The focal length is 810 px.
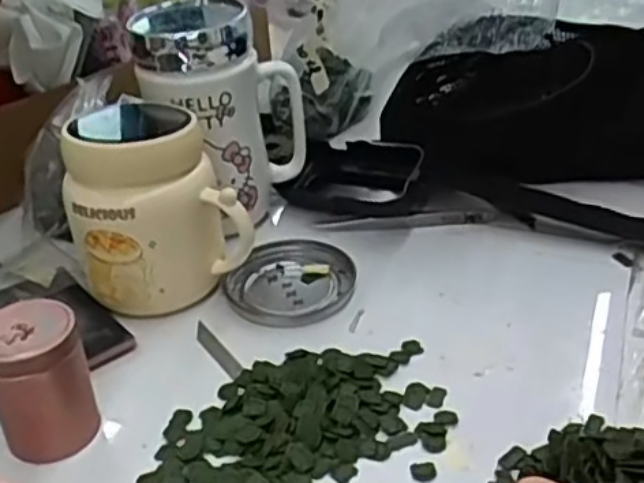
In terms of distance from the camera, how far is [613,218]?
0.52m

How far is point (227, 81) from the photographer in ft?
1.60

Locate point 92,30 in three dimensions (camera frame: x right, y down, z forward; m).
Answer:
(-0.175, -0.161, 0.619)

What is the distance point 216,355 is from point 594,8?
0.48 meters

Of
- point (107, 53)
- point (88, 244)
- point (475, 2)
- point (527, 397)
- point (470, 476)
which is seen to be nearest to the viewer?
point (470, 476)

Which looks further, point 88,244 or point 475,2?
point 475,2

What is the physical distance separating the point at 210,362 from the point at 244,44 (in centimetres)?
19.9

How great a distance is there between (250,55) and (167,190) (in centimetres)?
11.8

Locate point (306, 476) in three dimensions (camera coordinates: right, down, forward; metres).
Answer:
(-0.007, 0.106, 0.366)

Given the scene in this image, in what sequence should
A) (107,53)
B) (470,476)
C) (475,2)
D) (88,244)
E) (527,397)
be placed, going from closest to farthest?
(470,476)
(527,397)
(88,244)
(475,2)
(107,53)

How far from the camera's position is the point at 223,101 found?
0.49 metres

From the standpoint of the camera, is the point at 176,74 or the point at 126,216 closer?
the point at 126,216

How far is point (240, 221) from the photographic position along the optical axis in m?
0.46

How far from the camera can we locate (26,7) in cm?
57.8

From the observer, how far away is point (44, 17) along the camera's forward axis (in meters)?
0.58

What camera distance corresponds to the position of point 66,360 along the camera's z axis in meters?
0.37

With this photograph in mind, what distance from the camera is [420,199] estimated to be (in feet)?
1.79

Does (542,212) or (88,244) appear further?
(542,212)

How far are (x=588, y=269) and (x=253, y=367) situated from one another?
0.736 ft

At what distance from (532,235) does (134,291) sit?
257 millimetres

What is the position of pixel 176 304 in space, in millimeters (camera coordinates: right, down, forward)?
(-84, 37, 470)

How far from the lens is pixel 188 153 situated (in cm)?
44.5

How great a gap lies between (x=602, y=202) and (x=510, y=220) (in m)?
0.06
